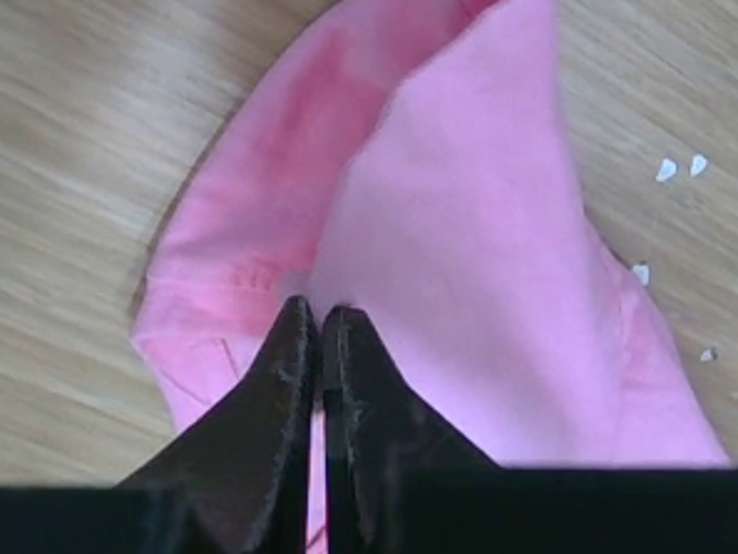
> At what distance from the camera does pixel (137, 209) appear?
Approximately 11.1 inches
> Find the distance between pixel (518, 150) and the camera.
Approximately 9.4 inches
> does pixel (50, 152) sit further than 5 inches away from the lens
Yes
> Which is farther out, pixel (120, 455) or pixel (16, 125)?
Pixel (120, 455)
> What's the straight distance from pixel (234, 90) over to pixel (50, 152)?
Approximately 2.1 inches
> If you stretched a string from pixel (137, 209) straight to pixel (16, 125), how long would it be?
Approximately 1.6 inches
